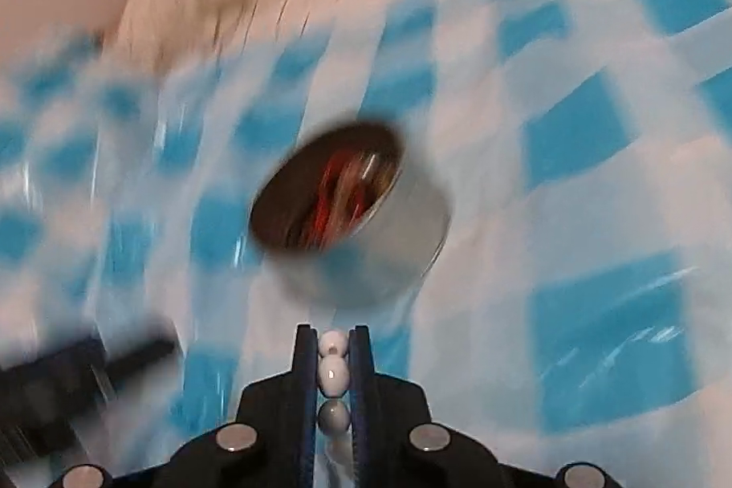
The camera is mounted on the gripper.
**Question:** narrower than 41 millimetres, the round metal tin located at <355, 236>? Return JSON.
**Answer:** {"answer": false}

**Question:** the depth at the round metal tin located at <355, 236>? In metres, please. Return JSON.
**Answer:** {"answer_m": 0.205}

